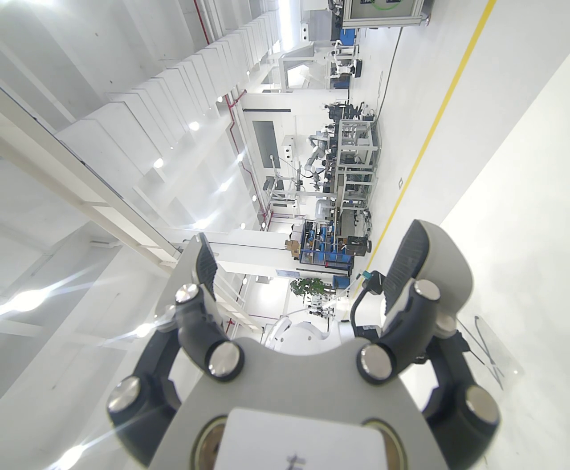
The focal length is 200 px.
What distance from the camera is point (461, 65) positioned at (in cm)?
158.6

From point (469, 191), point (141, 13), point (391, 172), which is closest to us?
point (469, 191)

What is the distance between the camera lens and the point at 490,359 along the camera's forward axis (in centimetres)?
30.0

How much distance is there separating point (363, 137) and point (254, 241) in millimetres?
4281

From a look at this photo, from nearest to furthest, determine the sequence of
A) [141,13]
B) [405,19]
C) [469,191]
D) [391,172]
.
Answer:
1. [469,191]
2. [405,19]
3. [391,172]
4. [141,13]

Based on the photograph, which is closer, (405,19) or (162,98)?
(405,19)

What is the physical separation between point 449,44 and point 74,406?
8726 millimetres

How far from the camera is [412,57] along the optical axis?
267.7 centimetres

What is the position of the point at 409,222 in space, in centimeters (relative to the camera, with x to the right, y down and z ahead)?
(126.0, 2.9, 232.4)

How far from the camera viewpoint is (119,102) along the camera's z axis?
3684 mm

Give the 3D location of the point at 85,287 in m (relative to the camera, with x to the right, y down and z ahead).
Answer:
(-5.007, 1.557, 4.571)

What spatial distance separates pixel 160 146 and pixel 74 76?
158.1cm

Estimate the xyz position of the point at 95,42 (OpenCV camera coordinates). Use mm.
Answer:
(-3855, -3311, 3657)

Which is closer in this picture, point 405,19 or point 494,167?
point 494,167

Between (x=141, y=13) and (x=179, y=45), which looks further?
(x=179, y=45)

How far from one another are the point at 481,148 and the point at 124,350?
7.745 meters

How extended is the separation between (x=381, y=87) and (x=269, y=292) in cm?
778.1

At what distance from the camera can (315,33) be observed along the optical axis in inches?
291.07

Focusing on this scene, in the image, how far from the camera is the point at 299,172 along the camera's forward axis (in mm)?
5136

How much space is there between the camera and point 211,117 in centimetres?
637.1

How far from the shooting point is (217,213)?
22.295ft

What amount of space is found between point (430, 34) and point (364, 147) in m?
1.739

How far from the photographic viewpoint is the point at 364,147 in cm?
379.3
